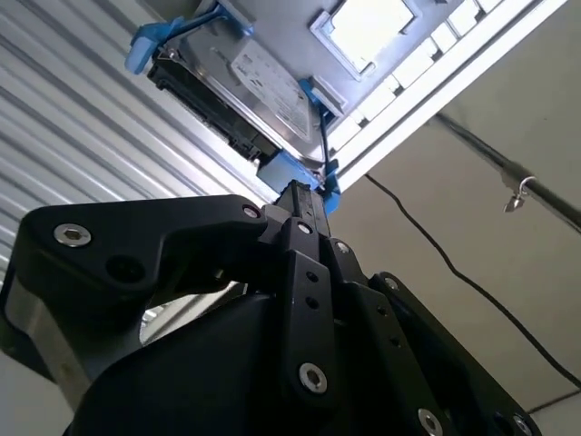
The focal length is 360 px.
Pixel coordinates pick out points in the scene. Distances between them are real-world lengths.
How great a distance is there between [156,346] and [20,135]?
14.66 inches

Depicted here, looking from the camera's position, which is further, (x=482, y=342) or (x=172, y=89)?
(x=482, y=342)

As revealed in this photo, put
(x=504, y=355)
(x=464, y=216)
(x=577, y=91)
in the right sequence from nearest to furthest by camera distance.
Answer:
(x=577, y=91) < (x=464, y=216) < (x=504, y=355)

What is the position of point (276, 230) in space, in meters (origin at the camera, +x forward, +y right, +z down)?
(0.122, -0.004, 0.005)

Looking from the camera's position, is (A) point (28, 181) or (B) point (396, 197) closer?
(A) point (28, 181)

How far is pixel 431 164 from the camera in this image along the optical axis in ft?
4.08

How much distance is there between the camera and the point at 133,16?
0.29m

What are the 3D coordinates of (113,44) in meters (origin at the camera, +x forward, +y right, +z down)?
(0.297, -0.147, -0.144)

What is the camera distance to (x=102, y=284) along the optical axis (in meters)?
0.07

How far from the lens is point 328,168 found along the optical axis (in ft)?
0.65

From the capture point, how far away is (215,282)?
107 mm

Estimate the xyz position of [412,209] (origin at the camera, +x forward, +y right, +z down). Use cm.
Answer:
(134.3, 46.1, -2.6)

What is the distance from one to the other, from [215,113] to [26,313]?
0.389 ft

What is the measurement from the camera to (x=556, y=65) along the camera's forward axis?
1.07 meters

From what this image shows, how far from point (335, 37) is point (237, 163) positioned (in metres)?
0.14

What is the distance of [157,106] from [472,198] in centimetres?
127.9

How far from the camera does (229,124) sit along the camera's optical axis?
17.1 cm

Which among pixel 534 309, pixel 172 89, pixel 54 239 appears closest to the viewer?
pixel 54 239

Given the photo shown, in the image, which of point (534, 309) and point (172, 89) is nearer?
point (172, 89)

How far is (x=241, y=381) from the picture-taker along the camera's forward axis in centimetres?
6.7

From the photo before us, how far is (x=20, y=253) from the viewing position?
6.8 cm

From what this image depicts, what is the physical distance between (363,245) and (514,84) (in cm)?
74.0

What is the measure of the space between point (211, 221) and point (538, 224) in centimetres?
163.7
